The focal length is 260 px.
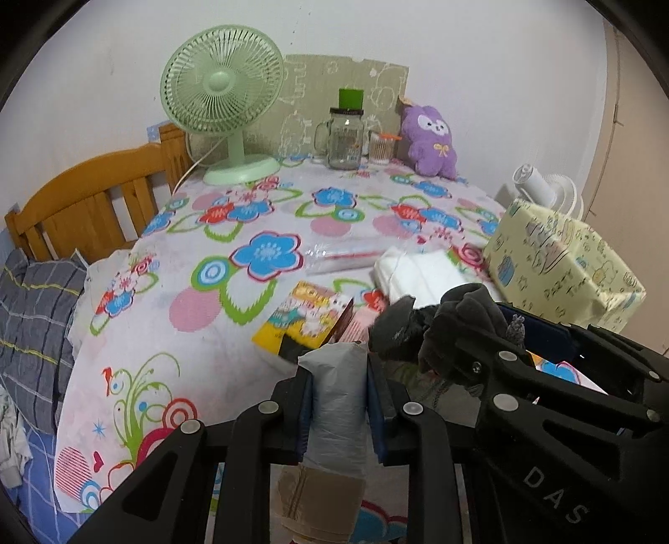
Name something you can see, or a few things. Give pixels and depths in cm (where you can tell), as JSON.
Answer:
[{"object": "table", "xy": [201, 293], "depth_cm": 23.2}, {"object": "green desk fan", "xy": [224, 101], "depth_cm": 30.1}, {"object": "glass jar mug", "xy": [345, 140]}, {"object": "purple plush toy", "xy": [431, 138], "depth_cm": 50.9}, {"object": "printed cardboard panel", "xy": [376, 80], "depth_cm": 48.4}, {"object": "yellow picture box", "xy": [305, 318], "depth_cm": 18.7}]

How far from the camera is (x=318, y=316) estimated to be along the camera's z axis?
19.0 cm

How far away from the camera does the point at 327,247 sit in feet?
0.885

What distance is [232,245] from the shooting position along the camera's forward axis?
0.292 m

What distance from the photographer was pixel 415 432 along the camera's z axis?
68 millimetres

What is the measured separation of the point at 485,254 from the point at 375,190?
0.238m

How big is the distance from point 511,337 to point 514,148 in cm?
94.0

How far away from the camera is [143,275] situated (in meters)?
0.246

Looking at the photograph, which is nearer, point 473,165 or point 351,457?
point 351,457

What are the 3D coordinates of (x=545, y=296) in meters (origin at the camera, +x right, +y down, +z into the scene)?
(0.194, 0.003, 0.183)

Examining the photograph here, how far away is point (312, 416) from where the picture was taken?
96mm

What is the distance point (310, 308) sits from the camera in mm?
195

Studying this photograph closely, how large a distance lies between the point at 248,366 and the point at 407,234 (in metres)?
0.258

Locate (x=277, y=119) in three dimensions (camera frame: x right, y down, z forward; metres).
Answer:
(-0.148, -0.427, 0.523)

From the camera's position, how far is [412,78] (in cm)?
48.5

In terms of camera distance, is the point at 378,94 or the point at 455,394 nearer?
the point at 455,394

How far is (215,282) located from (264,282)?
54 mm

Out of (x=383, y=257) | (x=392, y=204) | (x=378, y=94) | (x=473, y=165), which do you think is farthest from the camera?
(x=473, y=165)
